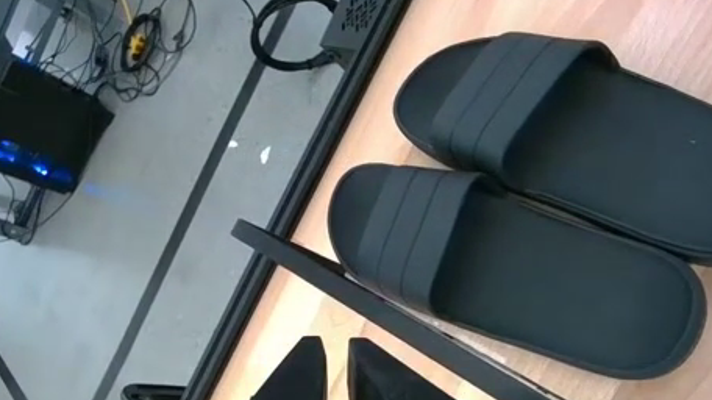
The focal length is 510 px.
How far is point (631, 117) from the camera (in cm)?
28.6
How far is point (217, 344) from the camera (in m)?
0.52
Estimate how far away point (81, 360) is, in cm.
210.8
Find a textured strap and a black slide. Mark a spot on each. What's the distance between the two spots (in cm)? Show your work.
Textured strap: pixel (512, 74), depth ≈ 30.0 cm
Black slide: pixel (523, 107), depth ≈ 28.6 cm
Gap across the image ≈ 2.4 cm
Depth gap = 30.0 - 28.6 = 1.4 cm
Distance = √(gap across the image² + depth gap²) = √(2.4² + 1.4²) = 2.8 cm
